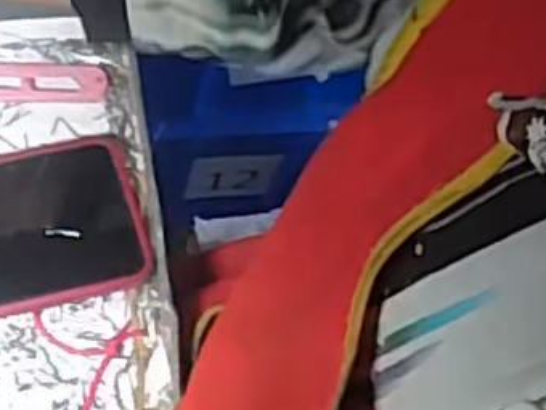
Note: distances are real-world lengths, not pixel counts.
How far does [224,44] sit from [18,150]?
0.131 m

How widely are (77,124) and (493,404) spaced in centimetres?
30.9

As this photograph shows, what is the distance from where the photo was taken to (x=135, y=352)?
0.430 metres

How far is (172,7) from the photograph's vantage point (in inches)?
14.99

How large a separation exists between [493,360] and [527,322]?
0.013 meters

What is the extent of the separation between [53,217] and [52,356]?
0.148 metres

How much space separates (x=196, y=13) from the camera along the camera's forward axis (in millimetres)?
385

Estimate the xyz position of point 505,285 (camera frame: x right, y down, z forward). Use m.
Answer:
(0.047, 0.017, 0.217)

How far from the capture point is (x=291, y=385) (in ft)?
0.890

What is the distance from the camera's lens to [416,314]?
237 mm

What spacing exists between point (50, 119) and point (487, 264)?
0.304 m

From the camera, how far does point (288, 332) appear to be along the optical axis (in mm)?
277

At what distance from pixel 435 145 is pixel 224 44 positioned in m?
0.161

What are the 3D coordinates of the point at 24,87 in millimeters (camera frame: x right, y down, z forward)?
(-125, -60, 479)

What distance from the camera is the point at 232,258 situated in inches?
20.56

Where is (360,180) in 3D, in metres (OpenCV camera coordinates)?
(0.022, -0.006, 0.270)

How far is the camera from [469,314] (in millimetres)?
224

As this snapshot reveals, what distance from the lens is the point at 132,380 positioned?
1.394 feet
